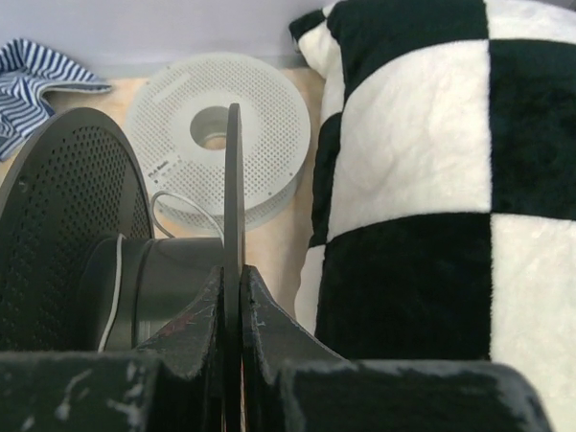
The spot at pixel (365, 77) lies at roughly 39.5 centimetres from the camera.
The depth of the spot at pixel (308, 306) is 37.2 centimetres.
Along the camera's viewing axis, the spot at pixel (374, 243) is 30.9 centimetres out.
